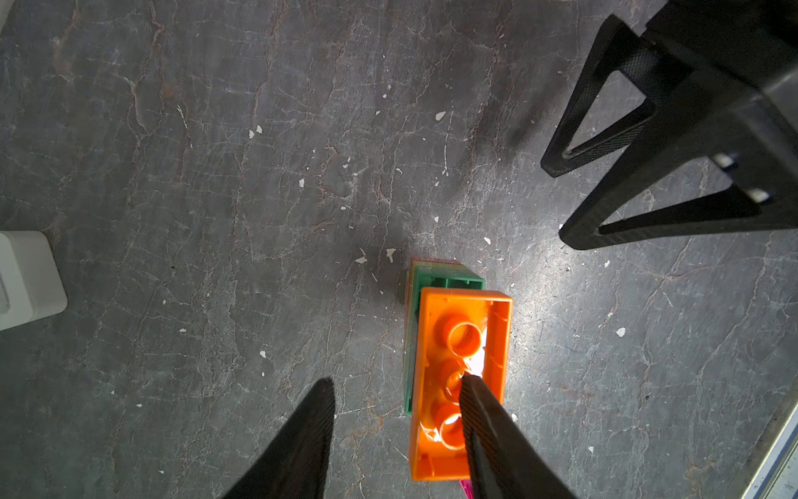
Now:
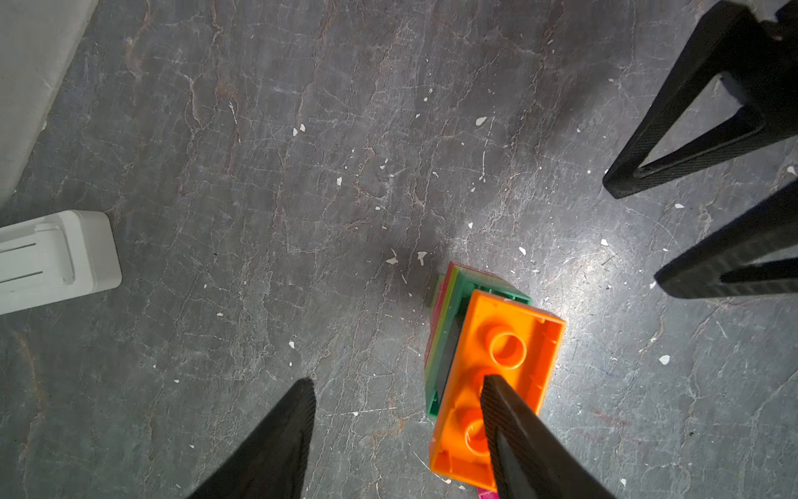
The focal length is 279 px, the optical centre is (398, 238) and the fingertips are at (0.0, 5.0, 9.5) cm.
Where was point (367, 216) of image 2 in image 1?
[333, 217]
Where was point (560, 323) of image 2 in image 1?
[508, 301]
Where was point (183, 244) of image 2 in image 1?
[135, 260]
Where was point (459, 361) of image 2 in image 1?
[421, 356]
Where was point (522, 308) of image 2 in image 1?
[472, 295]
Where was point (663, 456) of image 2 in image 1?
[624, 421]
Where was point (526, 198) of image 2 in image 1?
[488, 189]
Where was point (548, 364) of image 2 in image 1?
[504, 342]
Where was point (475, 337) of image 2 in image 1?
[433, 331]
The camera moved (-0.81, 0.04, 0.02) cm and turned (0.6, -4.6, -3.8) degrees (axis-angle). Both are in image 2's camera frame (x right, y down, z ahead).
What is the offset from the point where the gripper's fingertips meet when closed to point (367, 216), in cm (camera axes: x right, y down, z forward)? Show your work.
Same point in image 1: (333, 217)
Lens distortion: small
Without the rotation = (333, 217) rotated by (-0.6, 4.6, 3.8) degrees = (358, 217)
Shift in x = 358 - 367 = -9 px, too small to triangulate
Depth by eye ≈ 23.2 cm
Right of the camera = (x - centre x) × depth / focal length = (367 - 398) × 23.2 / 279 = -2.6 cm
Down from the camera = (y - centre y) × depth / focal length = (216 - 238) × 23.2 / 279 = -1.8 cm
From the fingertips = (right, down, depth) - fingertips = (-2.6, -1.8, 23.2) - (0.0, 5.0, 9.5) = (-2.6, -6.8, 13.7) cm
Would closing now pinch that exact spot? no
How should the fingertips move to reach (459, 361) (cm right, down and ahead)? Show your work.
Same point in image 1: (421, 356)
Lens distortion: small
Without the rotation = (421, 356) rotated by (-0.6, 4.6, 3.8) degrees = (436, 363)
Shift in x = 436 - 459 = -23 px
Pixels from centre = 436 - 398 = 38 px
Depth = (focal length × move right - pixels from centre × move ahead) / shift = (279 × (-0.81) - 38 × 0.02) / (-23) = (-225.99 - 0.76) / (-23) = -226.75 / (-23) = 9.9 cm
Right of the camera ≈ 2.2 cm
Down from the camera ≈ 4.1 cm
From the fingertips = (right, down, depth) - fingertips = (2.2, 4.1, 9.9) - (0.0, 5.0, 9.5) = (2.2, -0.9, 0.4) cm
Would closing now pinch that exact spot? maybe
